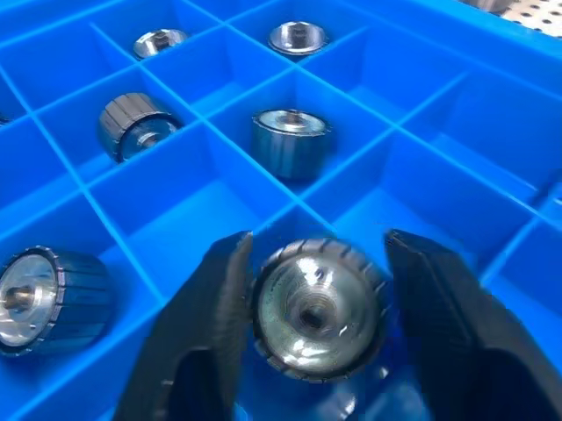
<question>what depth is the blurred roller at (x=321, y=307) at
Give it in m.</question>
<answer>About 0.095 meters from the camera.</answer>
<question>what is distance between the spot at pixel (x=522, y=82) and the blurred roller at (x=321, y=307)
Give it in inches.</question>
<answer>The distance is about 4.8 inches.</answer>
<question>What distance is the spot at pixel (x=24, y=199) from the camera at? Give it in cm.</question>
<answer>That's 16.0 centimeters.</answer>
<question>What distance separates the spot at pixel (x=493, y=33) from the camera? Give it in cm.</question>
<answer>Close to 13.6 centimeters.</answer>
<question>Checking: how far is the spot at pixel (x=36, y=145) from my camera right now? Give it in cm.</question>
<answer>It's roughly 15.3 centimeters from the lens.</answer>
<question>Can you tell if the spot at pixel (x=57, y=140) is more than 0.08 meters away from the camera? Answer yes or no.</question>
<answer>Yes.</answer>
